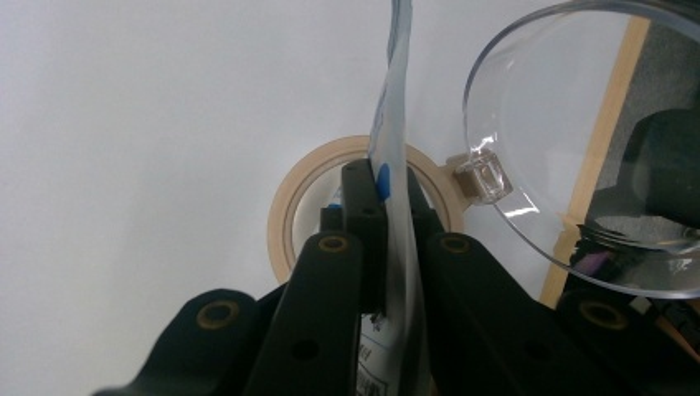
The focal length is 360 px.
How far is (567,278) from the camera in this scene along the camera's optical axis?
0.255 m

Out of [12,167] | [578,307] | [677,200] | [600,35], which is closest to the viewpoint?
[578,307]

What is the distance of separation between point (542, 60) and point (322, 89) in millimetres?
155

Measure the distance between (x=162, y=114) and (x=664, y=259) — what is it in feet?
0.826

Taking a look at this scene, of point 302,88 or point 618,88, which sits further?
point 618,88

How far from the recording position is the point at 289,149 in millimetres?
233

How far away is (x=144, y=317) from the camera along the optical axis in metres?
0.225

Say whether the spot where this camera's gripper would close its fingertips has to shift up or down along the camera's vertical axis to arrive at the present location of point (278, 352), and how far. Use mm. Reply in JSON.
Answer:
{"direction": "down", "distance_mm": 20}

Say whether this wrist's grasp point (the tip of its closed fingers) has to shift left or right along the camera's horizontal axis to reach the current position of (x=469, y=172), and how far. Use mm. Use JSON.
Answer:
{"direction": "right", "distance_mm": 37}

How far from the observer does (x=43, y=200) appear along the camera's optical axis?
220 mm

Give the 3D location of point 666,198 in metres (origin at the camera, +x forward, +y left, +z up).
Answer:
(0.296, -0.263, 0.000)

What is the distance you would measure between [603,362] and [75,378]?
0.925 feet

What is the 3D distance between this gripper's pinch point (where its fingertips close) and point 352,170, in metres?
0.015

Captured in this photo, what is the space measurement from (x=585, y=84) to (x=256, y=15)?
232 millimetres

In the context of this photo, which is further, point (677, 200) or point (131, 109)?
point (677, 200)

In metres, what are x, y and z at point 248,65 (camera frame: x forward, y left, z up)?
(0.231, 0.066, 0.086)

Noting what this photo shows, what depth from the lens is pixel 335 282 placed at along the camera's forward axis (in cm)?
6.6

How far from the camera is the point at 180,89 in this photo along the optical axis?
0.227 metres

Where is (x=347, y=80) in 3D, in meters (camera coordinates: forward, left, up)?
(0.237, 0.002, 0.078)

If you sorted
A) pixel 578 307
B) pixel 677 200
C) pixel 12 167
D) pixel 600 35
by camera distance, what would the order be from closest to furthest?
pixel 578 307 < pixel 12 167 < pixel 600 35 < pixel 677 200

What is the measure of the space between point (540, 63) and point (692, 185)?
0.580ft

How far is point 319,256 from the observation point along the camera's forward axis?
74 millimetres

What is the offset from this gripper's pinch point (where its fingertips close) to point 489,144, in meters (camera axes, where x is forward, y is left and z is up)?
(0.017, -0.040, 0.021)

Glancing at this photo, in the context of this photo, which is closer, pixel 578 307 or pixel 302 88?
pixel 578 307

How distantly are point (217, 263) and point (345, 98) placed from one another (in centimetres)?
13.6

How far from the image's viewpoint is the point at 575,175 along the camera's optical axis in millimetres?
254

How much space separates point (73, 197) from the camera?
0.726 feet
